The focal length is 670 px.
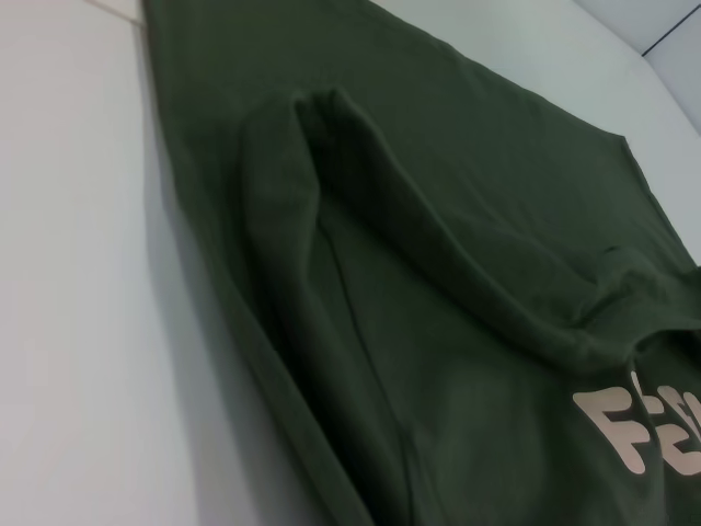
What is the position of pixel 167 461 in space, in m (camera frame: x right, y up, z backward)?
(-0.049, -0.055, -0.189)

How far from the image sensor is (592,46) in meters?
0.89

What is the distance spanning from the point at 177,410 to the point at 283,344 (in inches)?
1.91

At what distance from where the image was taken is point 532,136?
0.53 meters

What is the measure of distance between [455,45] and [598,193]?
6.64 inches

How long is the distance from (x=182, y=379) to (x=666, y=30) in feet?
3.62

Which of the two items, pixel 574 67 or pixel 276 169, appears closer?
pixel 276 169

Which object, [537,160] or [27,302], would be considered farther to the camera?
[537,160]

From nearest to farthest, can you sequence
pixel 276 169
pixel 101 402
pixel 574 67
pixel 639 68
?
pixel 101 402 < pixel 276 169 < pixel 574 67 < pixel 639 68

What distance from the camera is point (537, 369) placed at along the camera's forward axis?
319mm

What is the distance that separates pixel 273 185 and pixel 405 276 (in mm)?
76

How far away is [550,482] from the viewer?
11.01 inches

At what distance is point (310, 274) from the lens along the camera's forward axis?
26.7cm

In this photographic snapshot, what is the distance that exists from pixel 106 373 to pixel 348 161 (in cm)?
15.6

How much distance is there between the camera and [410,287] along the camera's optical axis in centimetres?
30.5

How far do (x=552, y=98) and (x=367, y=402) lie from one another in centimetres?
48.8

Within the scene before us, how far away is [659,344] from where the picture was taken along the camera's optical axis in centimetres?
41.8

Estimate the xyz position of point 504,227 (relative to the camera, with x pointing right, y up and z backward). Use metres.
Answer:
(0.097, 0.024, -0.401)

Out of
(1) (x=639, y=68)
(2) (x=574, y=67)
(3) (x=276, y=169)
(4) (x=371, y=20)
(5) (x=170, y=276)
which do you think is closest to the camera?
(5) (x=170, y=276)

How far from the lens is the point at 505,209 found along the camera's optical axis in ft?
1.39

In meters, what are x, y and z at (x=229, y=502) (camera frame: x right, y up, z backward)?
(-0.033, -0.068, -0.194)

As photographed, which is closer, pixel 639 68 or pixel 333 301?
pixel 333 301

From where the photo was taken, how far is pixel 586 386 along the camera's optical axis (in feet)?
1.07
